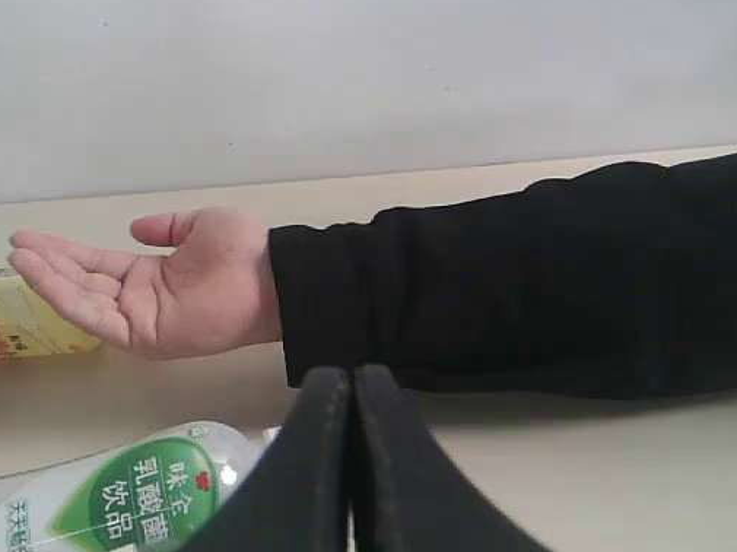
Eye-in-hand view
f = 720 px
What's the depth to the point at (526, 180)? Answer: 66.3 centimeters.
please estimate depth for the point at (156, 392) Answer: 44.0 centimeters.
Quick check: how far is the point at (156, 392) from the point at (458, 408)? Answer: 18.1 centimeters.
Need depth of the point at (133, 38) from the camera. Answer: 61.1 centimeters.
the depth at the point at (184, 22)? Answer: 60.4 centimeters.
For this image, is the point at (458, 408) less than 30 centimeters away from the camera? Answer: No.
